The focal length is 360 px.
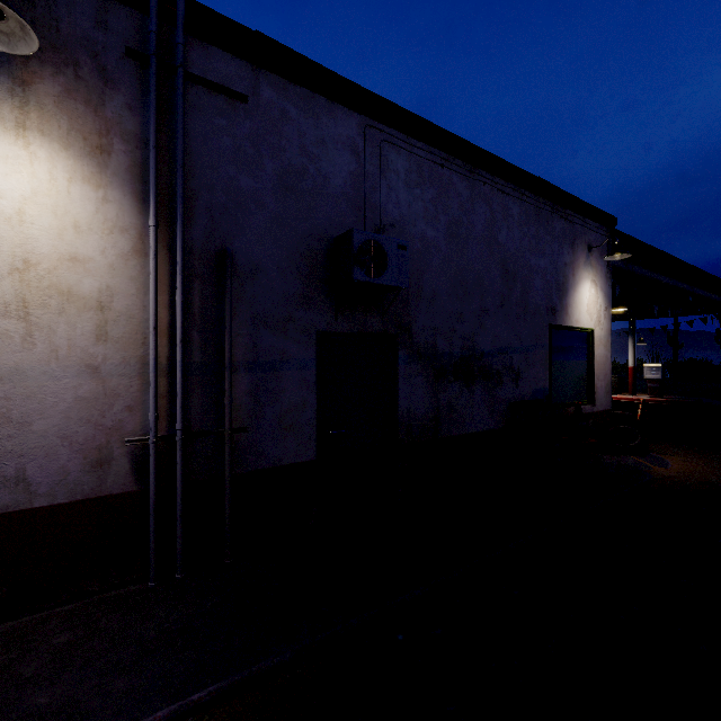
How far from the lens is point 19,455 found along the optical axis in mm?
2615

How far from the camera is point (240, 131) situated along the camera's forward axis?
3498 millimetres

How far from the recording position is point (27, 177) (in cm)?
264

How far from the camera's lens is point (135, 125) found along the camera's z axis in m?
3.02

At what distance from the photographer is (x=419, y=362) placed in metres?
4.82

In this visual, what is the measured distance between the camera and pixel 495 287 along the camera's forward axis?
5730mm

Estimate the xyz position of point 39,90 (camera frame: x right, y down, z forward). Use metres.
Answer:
(-2.38, -2.00, 2.68)

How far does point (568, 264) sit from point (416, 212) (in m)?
3.99

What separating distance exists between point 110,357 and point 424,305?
3.55 m

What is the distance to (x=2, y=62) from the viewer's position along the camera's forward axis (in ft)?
8.42

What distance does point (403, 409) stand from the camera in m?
4.66

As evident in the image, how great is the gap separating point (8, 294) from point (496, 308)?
5.67m

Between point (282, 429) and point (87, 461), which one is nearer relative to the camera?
point (87, 461)

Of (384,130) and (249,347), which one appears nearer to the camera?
(249,347)

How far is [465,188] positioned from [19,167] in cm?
500

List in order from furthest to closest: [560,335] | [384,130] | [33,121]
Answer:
[560,335] → [384,130] → [33,121]

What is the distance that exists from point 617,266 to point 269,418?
342 inches

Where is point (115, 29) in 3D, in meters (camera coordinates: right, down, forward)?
(-2.00, -2.69, 2.94)

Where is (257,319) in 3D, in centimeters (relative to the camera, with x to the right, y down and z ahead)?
(-103, -41, 359)

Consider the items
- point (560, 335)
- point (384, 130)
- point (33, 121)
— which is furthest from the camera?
point (560, 335)

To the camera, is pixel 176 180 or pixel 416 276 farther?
pixel 416 276

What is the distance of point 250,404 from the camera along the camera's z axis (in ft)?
11.7

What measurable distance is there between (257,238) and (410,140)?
104 inches
